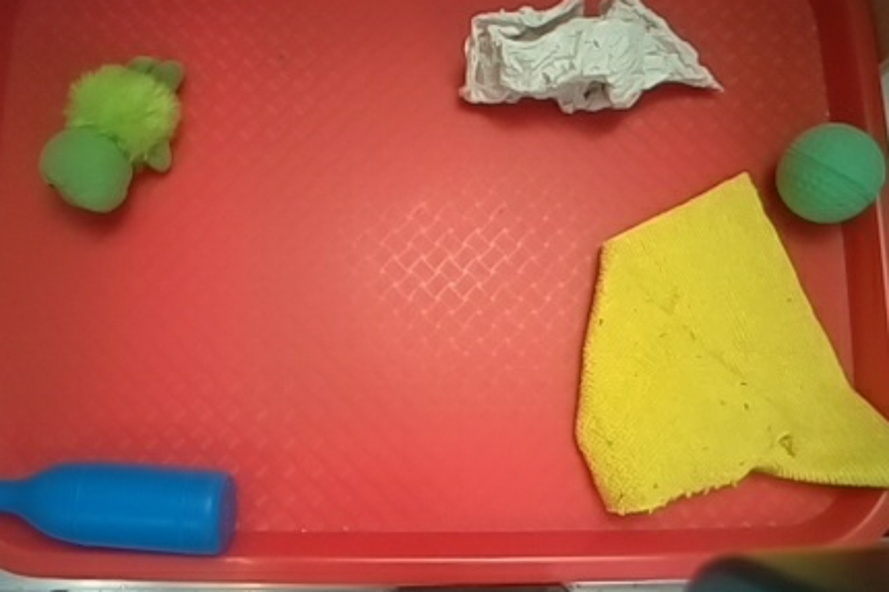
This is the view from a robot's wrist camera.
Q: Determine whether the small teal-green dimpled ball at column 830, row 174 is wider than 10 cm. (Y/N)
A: N
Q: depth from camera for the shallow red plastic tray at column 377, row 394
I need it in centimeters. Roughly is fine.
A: 29 cm
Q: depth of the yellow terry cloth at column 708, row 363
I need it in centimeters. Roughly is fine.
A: 29 cm
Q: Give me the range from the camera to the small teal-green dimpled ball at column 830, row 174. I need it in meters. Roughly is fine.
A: 0.28 m
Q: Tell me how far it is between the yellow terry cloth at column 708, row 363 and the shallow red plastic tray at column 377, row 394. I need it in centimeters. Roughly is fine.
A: 14 cm
